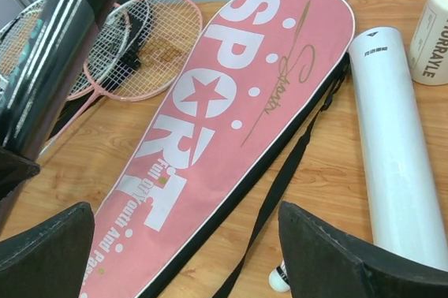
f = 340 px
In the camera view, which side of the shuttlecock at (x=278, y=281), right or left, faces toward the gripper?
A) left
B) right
A
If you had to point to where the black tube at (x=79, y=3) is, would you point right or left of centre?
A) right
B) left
B
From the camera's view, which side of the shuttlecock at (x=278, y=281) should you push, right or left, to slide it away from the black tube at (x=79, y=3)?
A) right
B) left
B
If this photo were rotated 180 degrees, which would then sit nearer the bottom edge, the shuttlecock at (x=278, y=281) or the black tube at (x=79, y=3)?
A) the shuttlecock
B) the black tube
B
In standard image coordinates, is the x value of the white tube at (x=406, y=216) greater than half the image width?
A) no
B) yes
B
